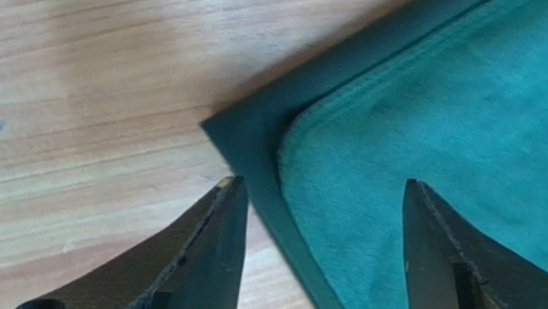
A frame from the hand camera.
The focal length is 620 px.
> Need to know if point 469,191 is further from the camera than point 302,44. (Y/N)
Y
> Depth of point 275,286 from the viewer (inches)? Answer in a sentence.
Point 275,286 sits about 8.1in away.
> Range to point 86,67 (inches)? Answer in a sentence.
It's about 6.4in away.
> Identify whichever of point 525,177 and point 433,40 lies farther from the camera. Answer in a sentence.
The farther one is point 525,177.
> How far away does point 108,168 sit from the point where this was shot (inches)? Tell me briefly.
Roughly 6.8in from the viewpoint.
